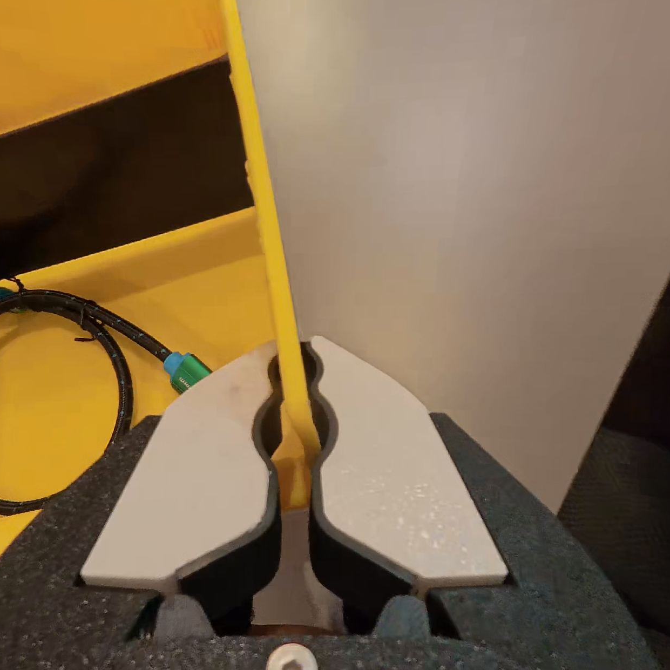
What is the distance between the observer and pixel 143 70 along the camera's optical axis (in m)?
0.280

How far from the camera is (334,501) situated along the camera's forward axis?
0.073 m

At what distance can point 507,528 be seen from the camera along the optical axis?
0.071m

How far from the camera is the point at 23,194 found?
0.600 ft

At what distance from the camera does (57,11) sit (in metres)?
0.246

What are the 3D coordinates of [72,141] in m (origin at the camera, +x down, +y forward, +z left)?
(-0.074, 0.169, 0.104)

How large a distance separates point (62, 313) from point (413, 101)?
216mm

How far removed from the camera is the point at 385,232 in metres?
0.226

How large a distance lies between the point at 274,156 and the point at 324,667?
0.248 meters

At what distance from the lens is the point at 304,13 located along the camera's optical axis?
0.958 ft

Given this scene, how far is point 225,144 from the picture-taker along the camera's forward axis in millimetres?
189

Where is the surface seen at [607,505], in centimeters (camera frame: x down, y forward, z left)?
(9.9, 25.2, -15.1)

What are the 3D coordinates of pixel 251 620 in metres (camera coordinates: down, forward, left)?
(0.116, 0.161, 0.034)

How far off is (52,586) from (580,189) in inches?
9.90

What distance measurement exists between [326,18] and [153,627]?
1.081 ft

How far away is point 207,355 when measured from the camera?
0.663 feet
